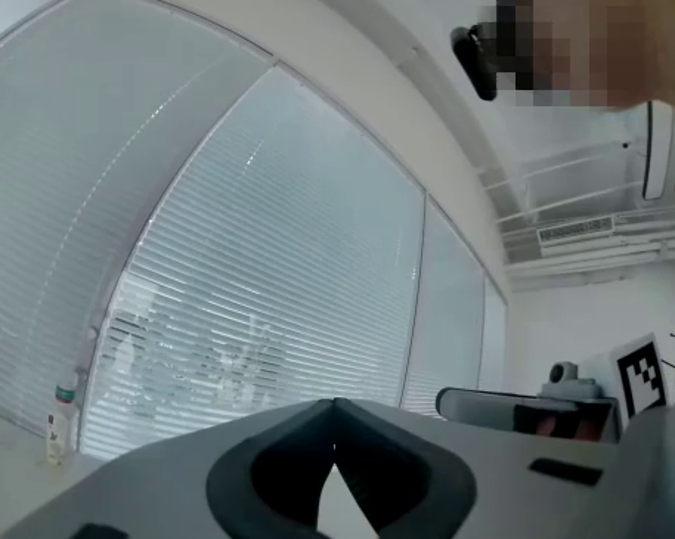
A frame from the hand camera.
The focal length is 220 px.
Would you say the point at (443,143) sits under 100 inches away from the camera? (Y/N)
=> Y
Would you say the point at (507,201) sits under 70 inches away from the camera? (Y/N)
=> N
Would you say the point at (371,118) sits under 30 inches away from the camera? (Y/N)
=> N
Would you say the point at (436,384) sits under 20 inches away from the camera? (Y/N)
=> N
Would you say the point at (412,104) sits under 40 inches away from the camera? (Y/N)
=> N
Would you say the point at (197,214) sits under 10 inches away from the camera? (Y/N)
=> N
